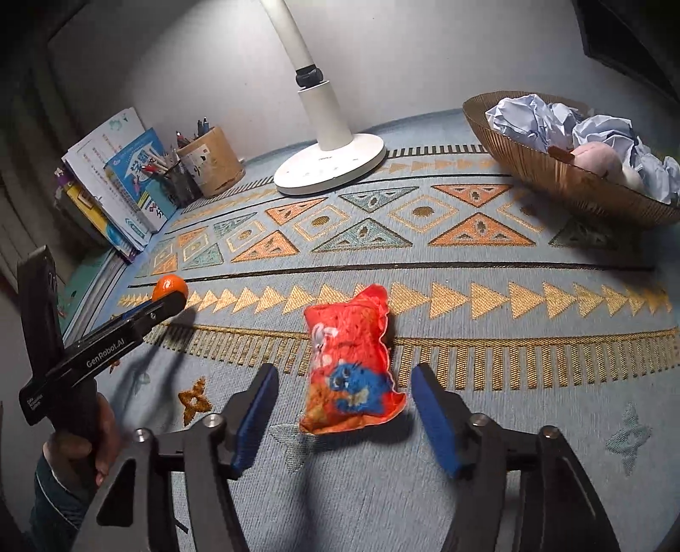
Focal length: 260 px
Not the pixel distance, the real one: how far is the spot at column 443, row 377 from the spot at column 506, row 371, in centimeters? 3.7 cm
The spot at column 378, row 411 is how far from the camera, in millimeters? 116 mm
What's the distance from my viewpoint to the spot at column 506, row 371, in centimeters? 12.0 cm
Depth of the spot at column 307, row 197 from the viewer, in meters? 0.293 m
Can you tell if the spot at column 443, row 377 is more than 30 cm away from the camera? no
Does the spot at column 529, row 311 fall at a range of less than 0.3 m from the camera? yes
